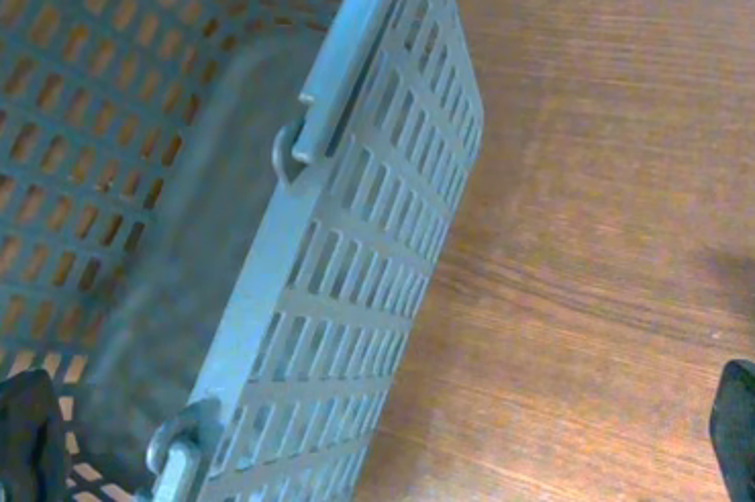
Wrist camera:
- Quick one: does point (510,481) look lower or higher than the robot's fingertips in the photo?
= lower
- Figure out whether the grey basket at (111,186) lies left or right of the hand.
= left
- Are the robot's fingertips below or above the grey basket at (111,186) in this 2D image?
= below
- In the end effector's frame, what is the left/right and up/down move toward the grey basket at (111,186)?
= left by 20.8 cm, down by 15.4 cm
